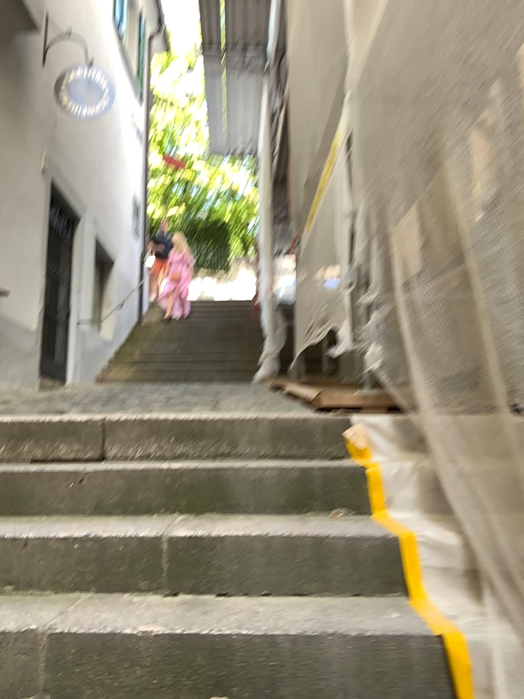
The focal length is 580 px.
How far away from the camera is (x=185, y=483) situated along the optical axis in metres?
2.02

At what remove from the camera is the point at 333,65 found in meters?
3.75

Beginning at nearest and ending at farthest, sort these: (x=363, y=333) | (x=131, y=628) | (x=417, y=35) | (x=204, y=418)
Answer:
(x=131, y=628)
(x=417, y=35)
(x=204, y=418)
(x=363, y=333)

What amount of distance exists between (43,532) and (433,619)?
1092 mm

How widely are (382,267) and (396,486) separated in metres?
0.83

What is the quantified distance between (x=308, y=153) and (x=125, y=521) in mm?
3367

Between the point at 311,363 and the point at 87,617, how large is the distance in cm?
319

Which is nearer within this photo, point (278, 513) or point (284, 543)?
point (284, 543)

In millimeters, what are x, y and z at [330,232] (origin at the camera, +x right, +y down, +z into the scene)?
(422, -725, 3662)

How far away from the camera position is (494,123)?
4.28ft

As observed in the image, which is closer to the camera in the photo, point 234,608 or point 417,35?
point 234,608

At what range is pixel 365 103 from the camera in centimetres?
247

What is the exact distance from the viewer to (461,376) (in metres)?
1.59

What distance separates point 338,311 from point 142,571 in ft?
6.44

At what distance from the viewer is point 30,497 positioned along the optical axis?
79.0 inches

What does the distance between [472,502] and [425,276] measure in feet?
2.25

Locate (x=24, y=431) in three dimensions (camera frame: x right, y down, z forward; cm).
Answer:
(-91, 32, 222)

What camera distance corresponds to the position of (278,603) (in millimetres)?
1474

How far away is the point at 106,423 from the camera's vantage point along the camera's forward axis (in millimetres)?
2244

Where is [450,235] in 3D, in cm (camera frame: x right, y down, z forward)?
(53, -32, 164)

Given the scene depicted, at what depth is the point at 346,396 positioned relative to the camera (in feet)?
8.27

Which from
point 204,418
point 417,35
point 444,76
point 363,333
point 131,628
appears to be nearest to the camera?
point 131,628

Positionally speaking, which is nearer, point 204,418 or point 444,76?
point 444,76
